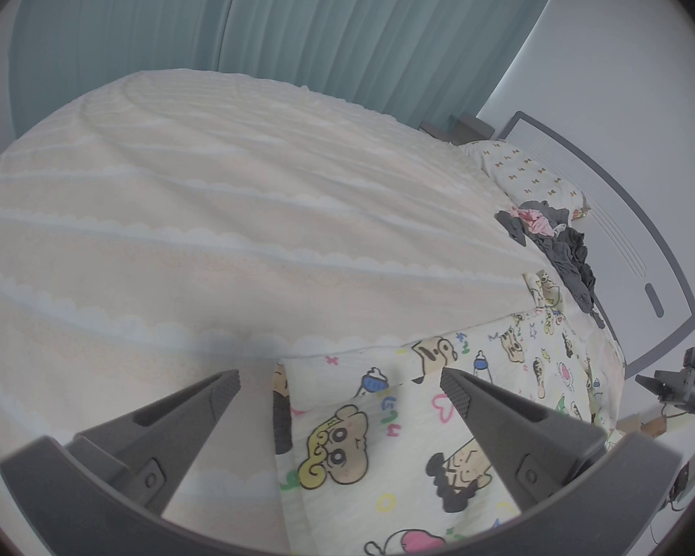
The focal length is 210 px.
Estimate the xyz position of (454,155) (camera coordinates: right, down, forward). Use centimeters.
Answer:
(49.4, -55.2, 82.4)

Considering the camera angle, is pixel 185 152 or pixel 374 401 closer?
pixel 374 401

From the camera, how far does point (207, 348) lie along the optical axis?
0.339ft

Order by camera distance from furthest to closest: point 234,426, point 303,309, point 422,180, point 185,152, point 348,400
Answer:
point 422,180, point 185,152, point 303,309, point 348,400, point 234,426

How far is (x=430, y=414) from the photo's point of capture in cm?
12.8

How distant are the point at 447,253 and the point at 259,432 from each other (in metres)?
0.27

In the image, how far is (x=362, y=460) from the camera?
98mm

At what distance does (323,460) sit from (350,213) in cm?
21.5

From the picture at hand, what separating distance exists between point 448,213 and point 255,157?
12.35 inches

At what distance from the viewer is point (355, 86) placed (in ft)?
3.04

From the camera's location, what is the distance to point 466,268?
25.4 cm

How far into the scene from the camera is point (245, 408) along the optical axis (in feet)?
0.31

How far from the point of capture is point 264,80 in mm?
603

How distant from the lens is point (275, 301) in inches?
5.38

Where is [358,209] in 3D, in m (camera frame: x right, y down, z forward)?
(0.013, -0.077, 0.236)

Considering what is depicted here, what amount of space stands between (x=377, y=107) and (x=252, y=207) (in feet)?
4.39

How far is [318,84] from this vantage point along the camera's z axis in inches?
34.52

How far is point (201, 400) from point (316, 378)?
67 millimetres

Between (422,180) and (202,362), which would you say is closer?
(202,362)

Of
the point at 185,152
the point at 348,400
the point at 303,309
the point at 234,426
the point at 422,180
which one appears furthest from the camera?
the point at 422,180

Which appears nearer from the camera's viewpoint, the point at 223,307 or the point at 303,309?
the point at 223,307

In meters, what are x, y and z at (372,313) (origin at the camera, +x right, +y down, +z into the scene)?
(0.019, 0.027, 0.161)
